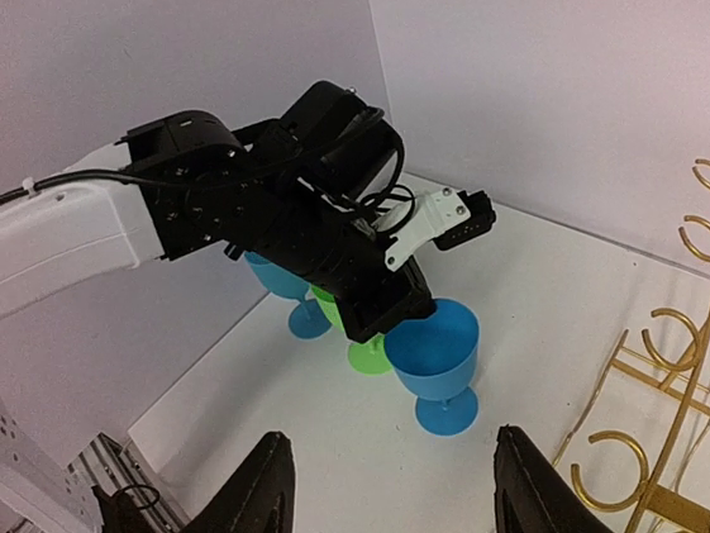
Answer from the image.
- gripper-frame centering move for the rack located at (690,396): right 5 inches / down 2 inches
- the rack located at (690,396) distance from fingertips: 6 inches
